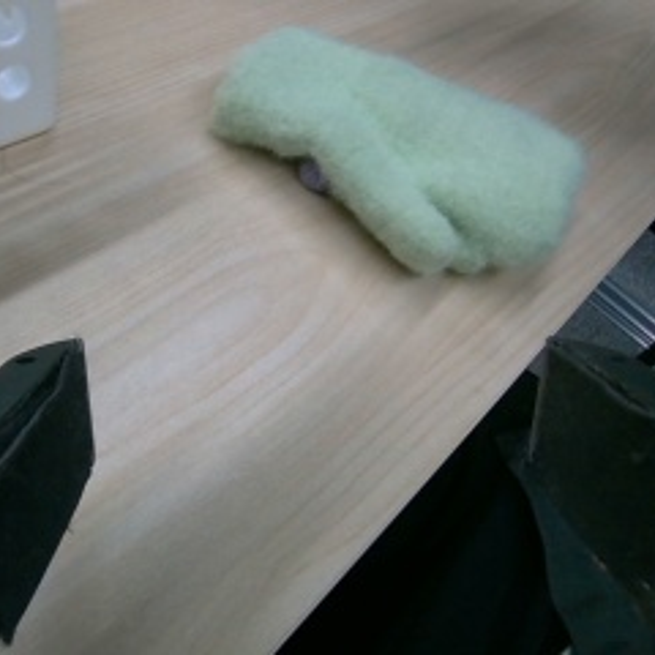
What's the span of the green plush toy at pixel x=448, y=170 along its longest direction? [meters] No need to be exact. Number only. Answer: 0.11
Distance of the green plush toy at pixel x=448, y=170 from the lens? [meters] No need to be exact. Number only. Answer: 0.17
